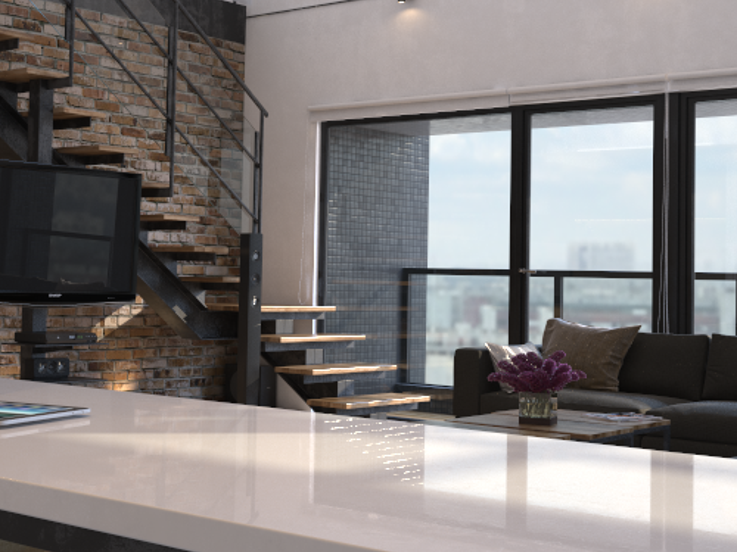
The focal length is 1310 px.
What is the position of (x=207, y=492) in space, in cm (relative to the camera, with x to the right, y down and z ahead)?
(-17, 22, 135)

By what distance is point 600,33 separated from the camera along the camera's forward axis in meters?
7.89

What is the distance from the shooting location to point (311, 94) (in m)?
9.21

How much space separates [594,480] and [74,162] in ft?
21.2

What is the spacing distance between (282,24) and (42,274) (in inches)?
128

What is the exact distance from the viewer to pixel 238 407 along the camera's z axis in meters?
2.24

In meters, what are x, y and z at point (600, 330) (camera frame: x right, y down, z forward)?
(1.25, 0.29, 7.22)

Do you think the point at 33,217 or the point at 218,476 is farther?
the point at 33,217

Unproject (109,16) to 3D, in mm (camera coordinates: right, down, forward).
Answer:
(-1464, -1470, 7260)

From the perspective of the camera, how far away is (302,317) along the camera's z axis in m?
8.91

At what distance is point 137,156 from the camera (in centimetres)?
875

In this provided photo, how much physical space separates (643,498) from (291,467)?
401mm

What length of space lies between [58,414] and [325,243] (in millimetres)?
7279

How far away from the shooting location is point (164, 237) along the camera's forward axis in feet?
29.4

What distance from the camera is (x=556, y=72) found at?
8.07m

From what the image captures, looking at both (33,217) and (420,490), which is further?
(33,217)

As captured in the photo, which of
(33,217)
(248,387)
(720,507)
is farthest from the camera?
(248,387)

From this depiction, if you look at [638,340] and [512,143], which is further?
[512,143]

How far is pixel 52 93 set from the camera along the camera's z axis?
7138 millimetres

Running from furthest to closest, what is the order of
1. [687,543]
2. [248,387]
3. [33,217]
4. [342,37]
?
[342,37] > [248,387] > [33,217] > [687,543]

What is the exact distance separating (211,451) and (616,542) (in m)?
0.65

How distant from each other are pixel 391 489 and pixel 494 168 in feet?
23.2

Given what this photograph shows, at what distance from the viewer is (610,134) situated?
793 cm
